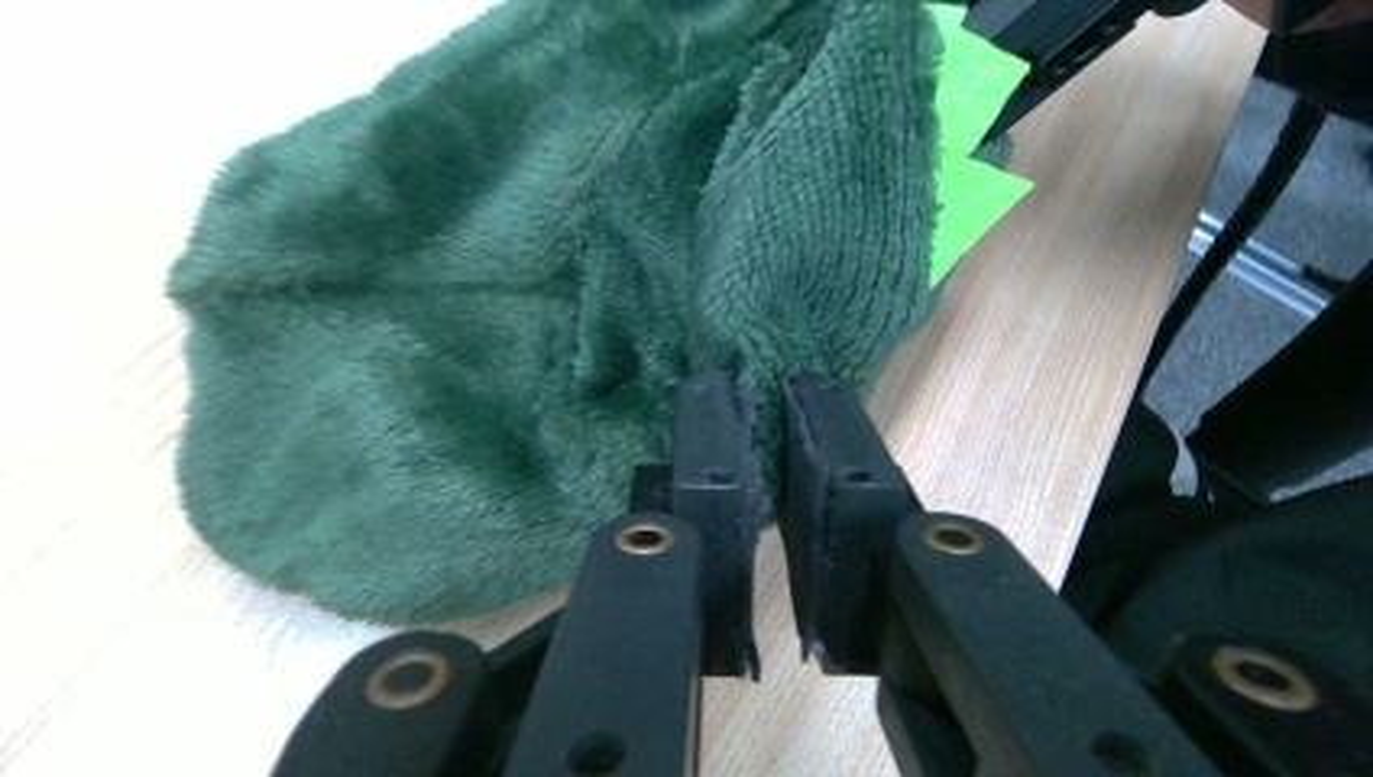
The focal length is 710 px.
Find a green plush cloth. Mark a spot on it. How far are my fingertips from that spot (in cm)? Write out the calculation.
Where the fingertips would meet: pixel (746, 435), depth ≈ 11.4 cm
Green plush cloth: pixel (487, 325), depth ≈ 14.2 cm
Ahead = object depth - fingertip depth = 14.2 - 11.4 = 2.8 cm
Right of the fingertips ≈ -5.0 cm
Down from the fingertips ≈ -2.0 cm
Distance = √(ahead² + right² + down²) = √(2.8² + (-5.0)² + (-2.0)²) = 6.1 cm
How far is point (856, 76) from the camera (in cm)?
9.7
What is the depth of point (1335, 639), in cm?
16.9
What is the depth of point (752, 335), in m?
0.096
